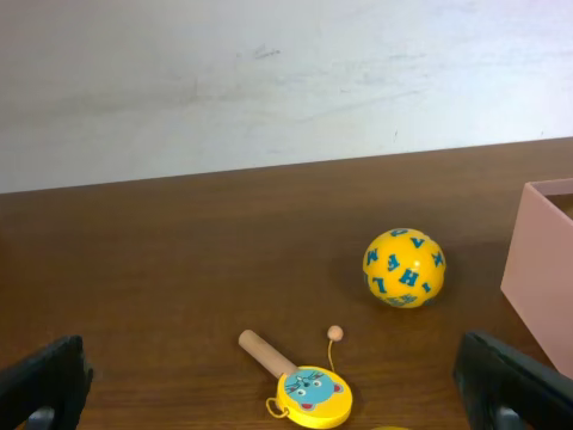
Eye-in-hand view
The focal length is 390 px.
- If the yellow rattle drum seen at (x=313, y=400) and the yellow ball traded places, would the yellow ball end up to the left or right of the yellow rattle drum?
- Left
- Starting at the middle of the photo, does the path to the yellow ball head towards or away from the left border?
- Away from
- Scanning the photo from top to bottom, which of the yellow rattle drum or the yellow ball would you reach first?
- The yellow ball
